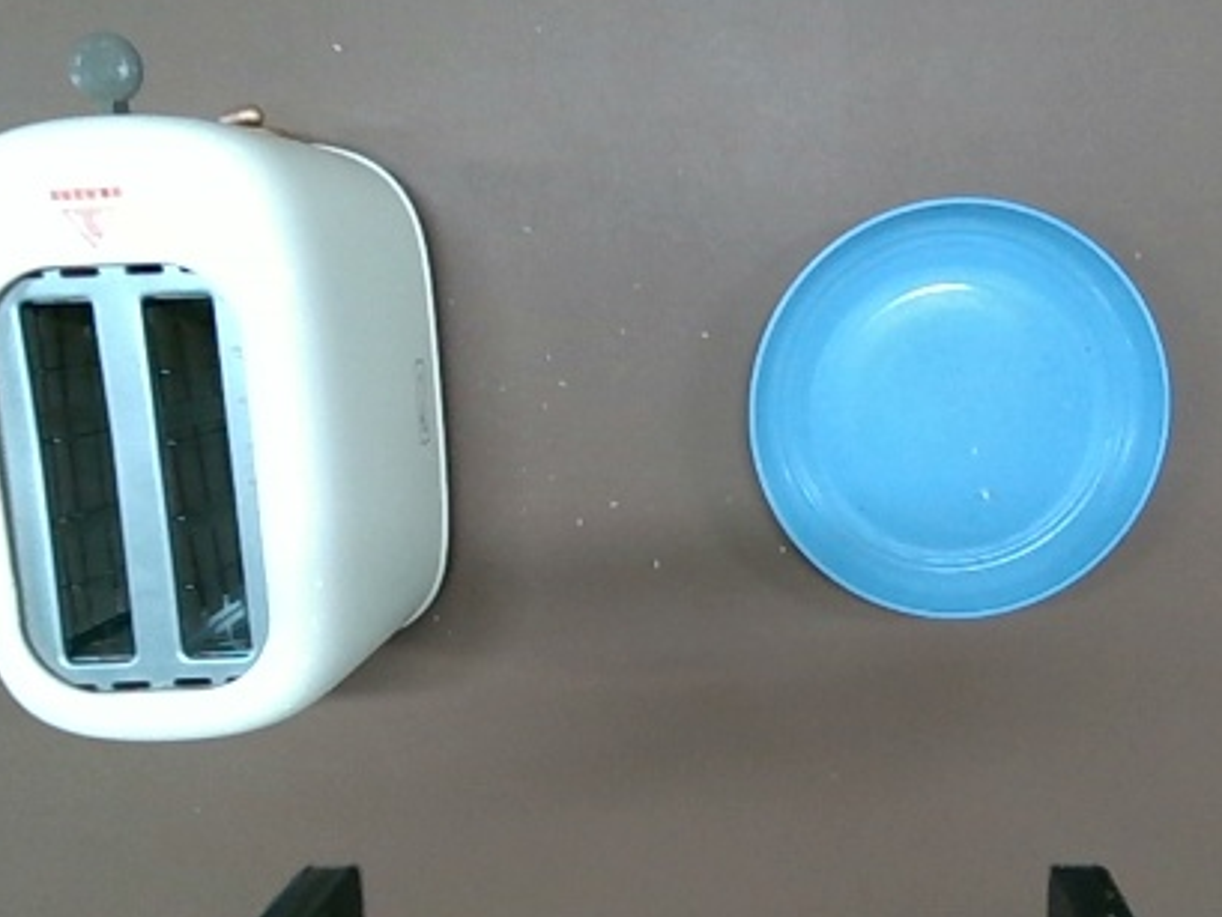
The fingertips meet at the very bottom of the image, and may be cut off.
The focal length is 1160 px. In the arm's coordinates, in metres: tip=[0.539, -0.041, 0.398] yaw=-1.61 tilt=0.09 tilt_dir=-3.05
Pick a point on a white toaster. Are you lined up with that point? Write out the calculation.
White toaster: pixel (186, 306)
Where the gripper would land: (752, 442)
Error right in the picture: about -0.197 m
Error up in the picture: about 0.074 m
Picture right, in the arm's axes = (cos(yaw), sin(yaw)) = (cos(-1.61), sin(-1.61)) = (-0.039, -0.999)
Picture up, in the arm's axes = (-sin(yaw), cos(yaw)) = (0.999, -0.039)
Move = error right * picture right + error up * picture up = -0.197 * (-0.039, -0.999) + 0.074 * (0.999, -0.039) = (0.082, 0.194) m
Goal = tip + move = (0.539, -0.041) + (0.082, 0.194) = (0.621, 0.153) m
Length of the move = sqrt(0.082^2 + 0.194^2) = 0.211 m
Lined up (within 0.02 m)? 0.211 >= 0.02, so no
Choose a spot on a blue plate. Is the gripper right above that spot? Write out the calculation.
Blue plate: pixel (963, 392)
Where the gripper would land: (752, 442)
Error right in the picture: about 0.102 m
Error up in the picture: about 0.019 m
Picture right, in the arm's axes = (cos(yaw), sin(yaw)) = (cos(-1.61), sin(-1.61)) = (-0.039, -0.999)
Picture up, in the arm's axes = (-sin(yaw), cos(yaw)) = (0.999, -0.039)
Move = error right * picture right + error up * picture up = 0.102 * (-0.039, -0.999) + 0.019 * (0.999, -0.039) = (0.015, -0.103) m
Goal = tip + move = (0.539, -0.041) + (0.015, -0.103) = (0.554, -0.144) m
Length of the move = sqrt(0.015^2 + (-0.103)^2) = 0.104 m
Lined up (within 0.02 m)? 0.104 >= 0.02, so no
